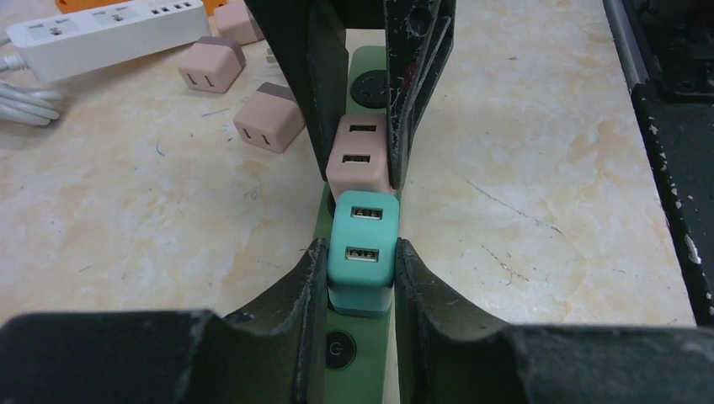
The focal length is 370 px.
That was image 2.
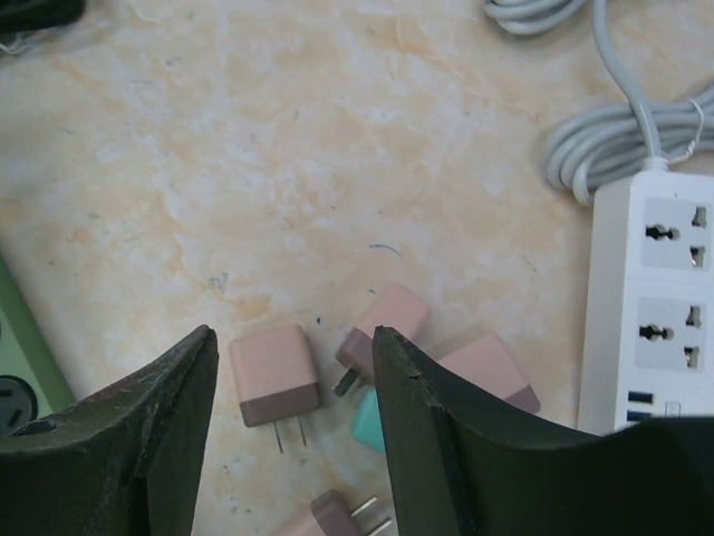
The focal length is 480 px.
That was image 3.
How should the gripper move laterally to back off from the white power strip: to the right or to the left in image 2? right
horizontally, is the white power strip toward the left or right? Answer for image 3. right
